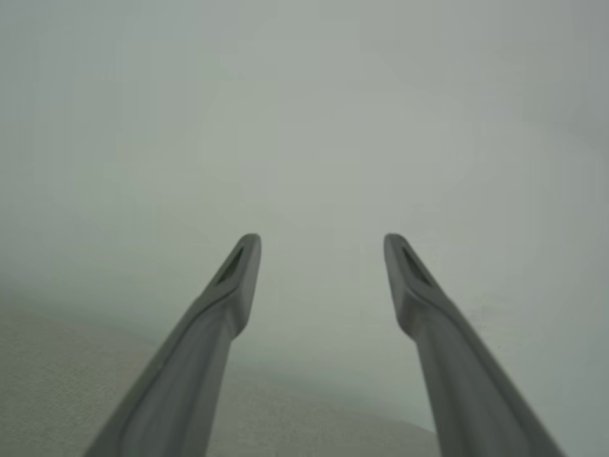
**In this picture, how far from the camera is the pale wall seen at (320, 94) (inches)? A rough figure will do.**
19

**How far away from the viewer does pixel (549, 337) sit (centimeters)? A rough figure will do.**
52

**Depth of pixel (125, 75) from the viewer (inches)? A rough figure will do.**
20

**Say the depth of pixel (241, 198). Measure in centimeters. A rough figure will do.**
53

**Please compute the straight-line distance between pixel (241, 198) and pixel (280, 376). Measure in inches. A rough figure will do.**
14

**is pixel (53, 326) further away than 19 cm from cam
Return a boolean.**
true

